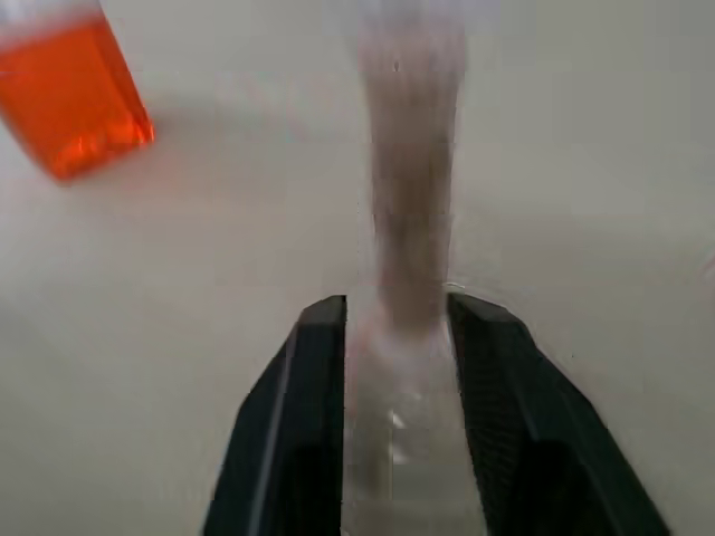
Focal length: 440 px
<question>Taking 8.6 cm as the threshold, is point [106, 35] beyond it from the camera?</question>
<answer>Yes</answer>
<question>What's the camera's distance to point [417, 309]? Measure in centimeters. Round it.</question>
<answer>10</answer>
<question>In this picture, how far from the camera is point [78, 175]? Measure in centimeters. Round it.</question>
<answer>23</answer>
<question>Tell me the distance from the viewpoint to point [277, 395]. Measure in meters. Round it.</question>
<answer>0.07</answer>
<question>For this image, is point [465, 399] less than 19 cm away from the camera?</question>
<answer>Yes</answer>
